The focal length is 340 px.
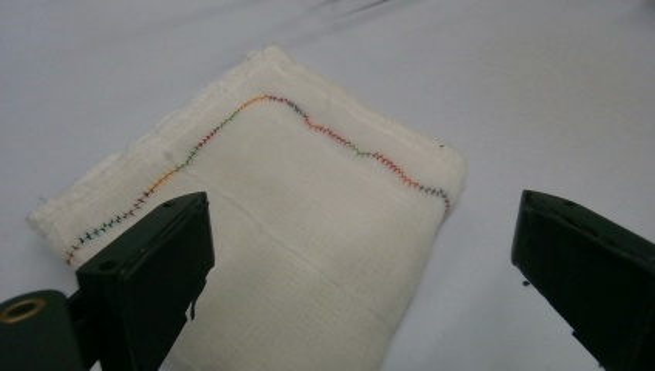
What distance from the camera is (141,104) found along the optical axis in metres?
0.184

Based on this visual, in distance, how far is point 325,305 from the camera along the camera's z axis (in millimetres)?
133

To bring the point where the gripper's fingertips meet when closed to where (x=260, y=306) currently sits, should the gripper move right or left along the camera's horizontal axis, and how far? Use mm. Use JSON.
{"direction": "left", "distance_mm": 36}

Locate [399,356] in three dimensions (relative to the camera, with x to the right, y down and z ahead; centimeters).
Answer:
(2.7, 6.4, 12.6)

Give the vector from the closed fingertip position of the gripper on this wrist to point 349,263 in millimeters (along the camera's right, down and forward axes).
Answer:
(0, 26, 31)

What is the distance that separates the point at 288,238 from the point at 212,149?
6.4cm

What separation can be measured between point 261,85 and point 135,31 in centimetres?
9.8

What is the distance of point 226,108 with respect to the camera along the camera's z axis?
0.189 m

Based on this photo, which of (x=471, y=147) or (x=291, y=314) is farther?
(x=471, y=147)

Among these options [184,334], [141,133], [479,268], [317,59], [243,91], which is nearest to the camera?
[184,334]

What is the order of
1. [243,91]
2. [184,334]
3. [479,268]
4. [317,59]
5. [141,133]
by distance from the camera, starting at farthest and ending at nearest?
[317,59] > [243,91] > [141,133] > [479,268] > [184,334]

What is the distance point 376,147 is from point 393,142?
1.1cm

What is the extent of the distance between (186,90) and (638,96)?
308 mm

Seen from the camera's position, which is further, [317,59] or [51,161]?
[317,59]

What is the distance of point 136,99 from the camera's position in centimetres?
18.5

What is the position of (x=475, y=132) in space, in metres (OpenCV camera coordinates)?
(0.087, -0.032, 0.199)

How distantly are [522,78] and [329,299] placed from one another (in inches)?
8.28

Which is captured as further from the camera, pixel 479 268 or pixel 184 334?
pixel 479 268

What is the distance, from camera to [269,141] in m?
0.178

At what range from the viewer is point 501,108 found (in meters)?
0.214

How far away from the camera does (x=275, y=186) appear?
0.163 meters

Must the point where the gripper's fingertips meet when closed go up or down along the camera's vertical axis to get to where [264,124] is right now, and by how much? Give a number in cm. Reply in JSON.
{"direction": "up", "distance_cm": 4.1}

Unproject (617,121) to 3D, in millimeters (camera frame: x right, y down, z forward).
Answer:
(191, -43, 220)

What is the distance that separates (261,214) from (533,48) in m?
0.250

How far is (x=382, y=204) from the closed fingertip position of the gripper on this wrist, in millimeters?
52

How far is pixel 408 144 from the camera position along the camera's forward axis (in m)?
0.187

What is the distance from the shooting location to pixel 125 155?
0.163 meters
